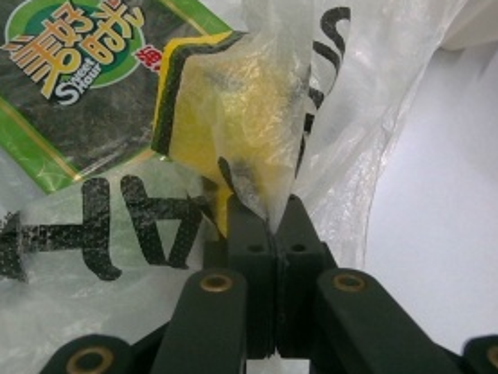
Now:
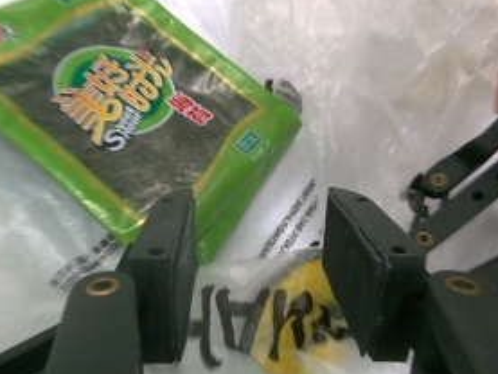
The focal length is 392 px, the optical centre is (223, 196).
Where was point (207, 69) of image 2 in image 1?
[184, 21]
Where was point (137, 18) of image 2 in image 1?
out of view
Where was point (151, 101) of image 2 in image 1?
[115, 53]
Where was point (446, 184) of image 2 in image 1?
moved
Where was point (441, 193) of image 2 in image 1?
moved
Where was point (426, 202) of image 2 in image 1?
moved
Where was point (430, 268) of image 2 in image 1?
hidden
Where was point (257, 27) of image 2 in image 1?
out of view
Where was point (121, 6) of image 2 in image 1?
out of view
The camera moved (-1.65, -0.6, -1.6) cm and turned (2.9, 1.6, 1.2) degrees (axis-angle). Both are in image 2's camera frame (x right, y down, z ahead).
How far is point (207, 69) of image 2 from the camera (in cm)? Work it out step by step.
Match in image 1: (184, 21)
Lens distortion: small
With the camera's turn undone = (184, 21) rotated by (-2.9, -1.6, -1.2) degrees = (170, 45)
Shift in x = 170 - 207 = -37 px
Pixels from centre = 170 - 223 = -53 px
Depth = (focal length · move right - pixels from centre · move ahead) / shift = (392 · (-1.65) - (-53) · (-1.6)) / (-37) = (-646.8 - 84.8) / (-37) = -731.6 / (-37) = 19.8 cm
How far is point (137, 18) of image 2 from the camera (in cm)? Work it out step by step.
Match in image 1: out of view, so can't triangulate
Estimated depth ≈ 19.5 cm
